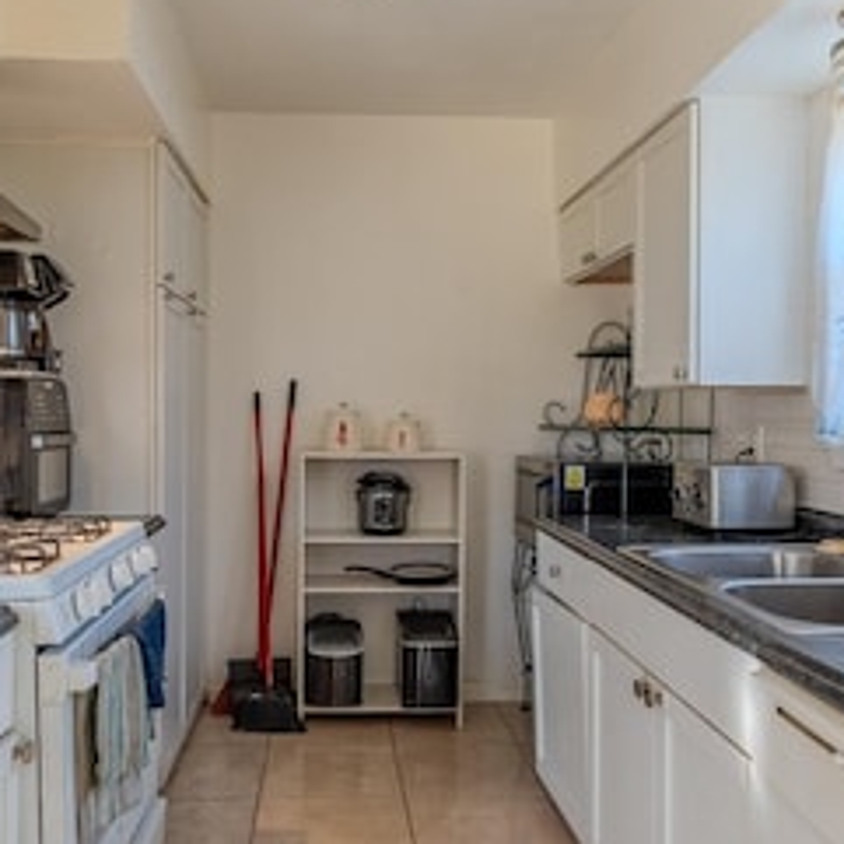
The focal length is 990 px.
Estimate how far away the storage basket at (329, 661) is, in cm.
378.3
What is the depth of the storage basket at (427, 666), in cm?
381.1
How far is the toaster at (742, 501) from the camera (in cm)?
275.6
